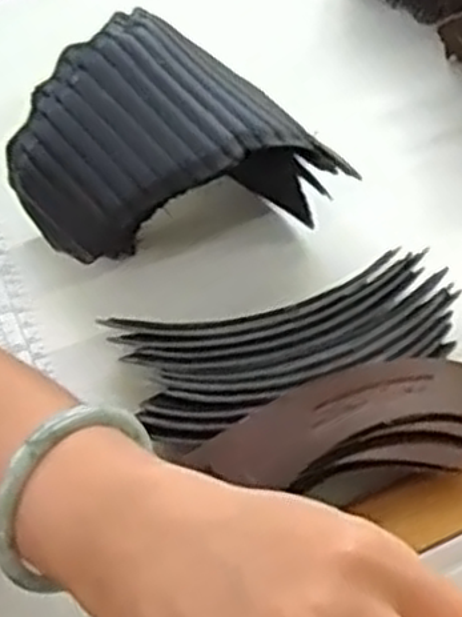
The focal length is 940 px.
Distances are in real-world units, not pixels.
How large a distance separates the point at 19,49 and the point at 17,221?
130 millimetres

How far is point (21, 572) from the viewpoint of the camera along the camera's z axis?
29.3 cm

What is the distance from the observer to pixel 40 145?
1.456 ft

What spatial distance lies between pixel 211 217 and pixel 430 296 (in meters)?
0.13

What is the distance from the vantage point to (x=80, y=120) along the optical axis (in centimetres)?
43.7

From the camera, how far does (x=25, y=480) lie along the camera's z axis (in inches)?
10.89

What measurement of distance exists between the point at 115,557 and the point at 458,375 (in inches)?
9.34

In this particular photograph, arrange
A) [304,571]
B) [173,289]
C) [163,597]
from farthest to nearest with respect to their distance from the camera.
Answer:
1. [173,289]
2. [163,597]
3. [304,571]

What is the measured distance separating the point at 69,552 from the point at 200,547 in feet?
0.15

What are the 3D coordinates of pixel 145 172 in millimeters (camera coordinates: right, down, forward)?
(-38, -61, 421)

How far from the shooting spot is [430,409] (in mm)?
415

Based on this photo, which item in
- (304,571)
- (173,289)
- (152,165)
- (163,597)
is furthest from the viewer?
(173,289)

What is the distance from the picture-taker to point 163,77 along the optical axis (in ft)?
1.43

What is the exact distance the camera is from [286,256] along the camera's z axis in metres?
0.50

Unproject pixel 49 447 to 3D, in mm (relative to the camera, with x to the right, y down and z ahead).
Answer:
(-54, 41, 283)

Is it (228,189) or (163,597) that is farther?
(228,189)

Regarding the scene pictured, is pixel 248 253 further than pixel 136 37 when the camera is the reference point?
Yes

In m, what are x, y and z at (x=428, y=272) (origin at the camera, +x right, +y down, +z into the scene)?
(0.096, -0.018, 0.461)

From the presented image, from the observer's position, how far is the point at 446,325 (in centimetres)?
44.5

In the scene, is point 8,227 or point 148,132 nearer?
point 148,132

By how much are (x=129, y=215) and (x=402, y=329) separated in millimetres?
138

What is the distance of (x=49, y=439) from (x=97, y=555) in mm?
52

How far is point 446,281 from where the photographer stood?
0.46m
